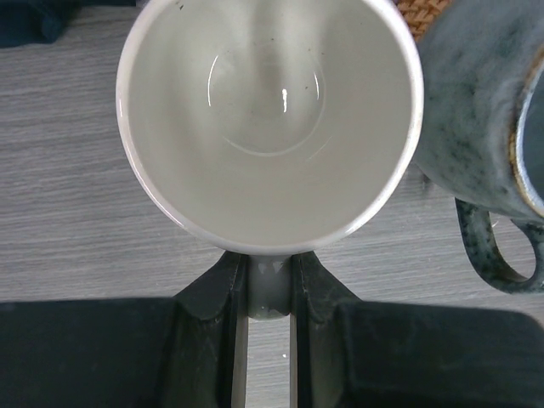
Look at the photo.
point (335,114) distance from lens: 13 cm
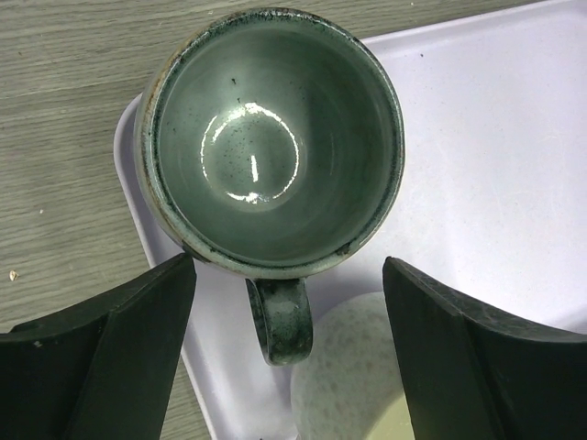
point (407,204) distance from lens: 21 cm
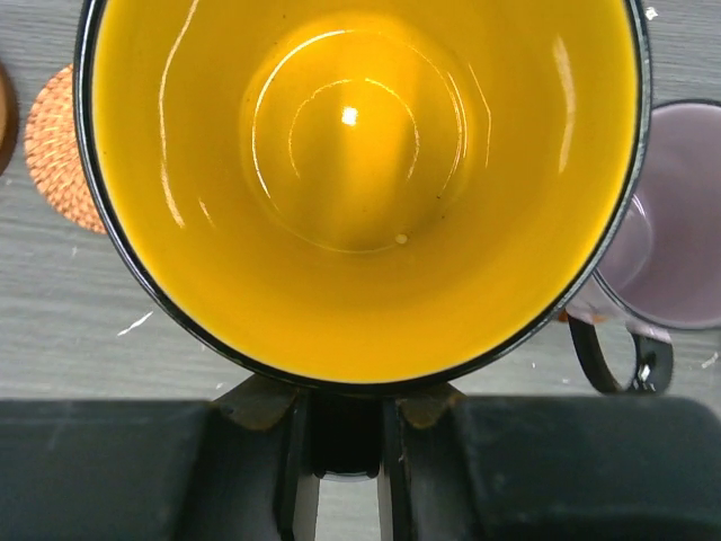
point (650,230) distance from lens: 24 cm
